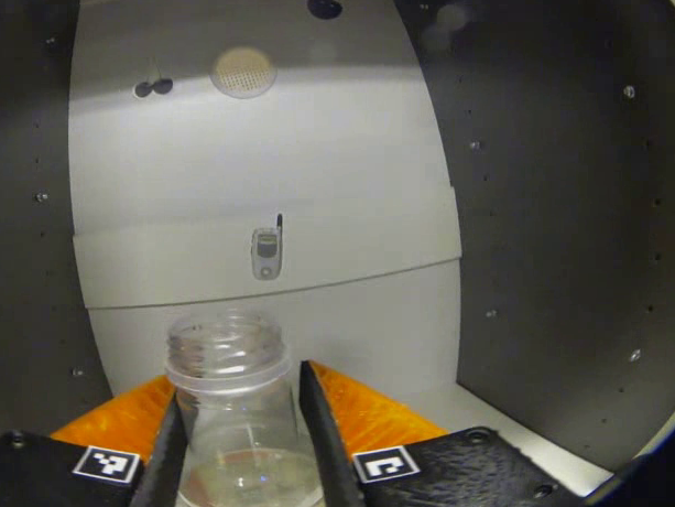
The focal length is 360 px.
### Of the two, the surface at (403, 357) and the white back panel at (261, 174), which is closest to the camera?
The white back panel at (261, 174).

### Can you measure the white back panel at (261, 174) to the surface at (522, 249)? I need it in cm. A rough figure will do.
They're about 21 cm apart.

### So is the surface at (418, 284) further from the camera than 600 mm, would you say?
No.

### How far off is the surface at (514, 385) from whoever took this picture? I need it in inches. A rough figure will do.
10 in or so.

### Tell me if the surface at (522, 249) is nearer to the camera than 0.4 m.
Yes.

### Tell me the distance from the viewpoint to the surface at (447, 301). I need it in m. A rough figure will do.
I'd say 0.30 m.

